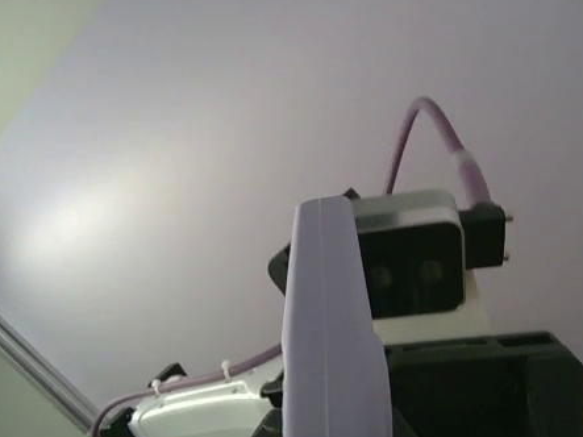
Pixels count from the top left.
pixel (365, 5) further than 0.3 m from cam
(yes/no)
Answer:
yes
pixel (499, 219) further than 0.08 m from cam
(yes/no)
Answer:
yes
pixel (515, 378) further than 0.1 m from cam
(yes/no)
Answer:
yes
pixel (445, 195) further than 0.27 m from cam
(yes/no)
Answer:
no
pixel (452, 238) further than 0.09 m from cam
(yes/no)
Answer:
yes
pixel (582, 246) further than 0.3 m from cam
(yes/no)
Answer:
yes
